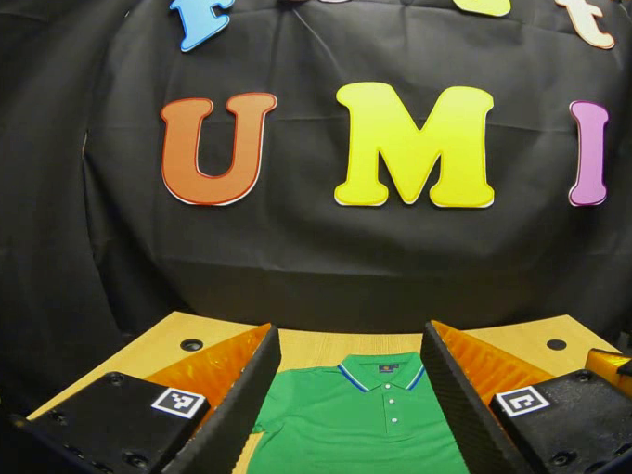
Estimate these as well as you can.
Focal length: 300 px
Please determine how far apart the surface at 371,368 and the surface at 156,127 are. 0.817 m
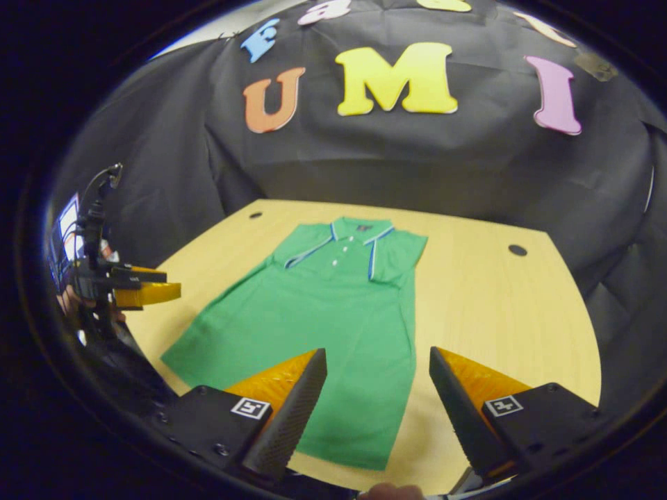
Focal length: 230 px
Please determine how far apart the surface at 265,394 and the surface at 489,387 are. 0.111 m
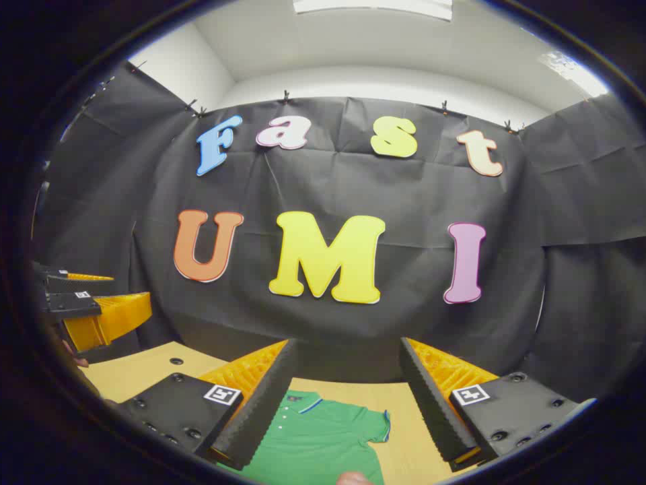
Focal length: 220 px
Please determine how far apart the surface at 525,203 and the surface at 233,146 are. 1.302 m
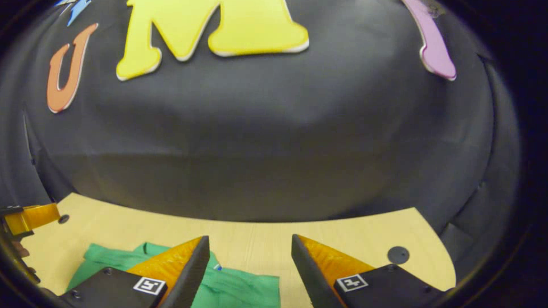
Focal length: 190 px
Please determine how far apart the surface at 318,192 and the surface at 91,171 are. 0.555 m
